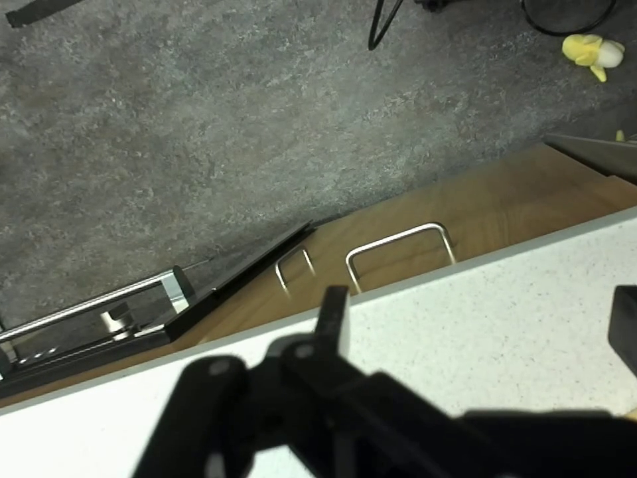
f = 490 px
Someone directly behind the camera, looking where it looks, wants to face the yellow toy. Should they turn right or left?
Right
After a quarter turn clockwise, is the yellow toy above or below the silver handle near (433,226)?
Below
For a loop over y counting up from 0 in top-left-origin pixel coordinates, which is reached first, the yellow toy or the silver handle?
The yellow toy
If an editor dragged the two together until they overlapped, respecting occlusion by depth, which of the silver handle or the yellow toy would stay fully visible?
The silver handle
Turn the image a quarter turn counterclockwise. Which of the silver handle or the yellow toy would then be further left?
The yellow toy
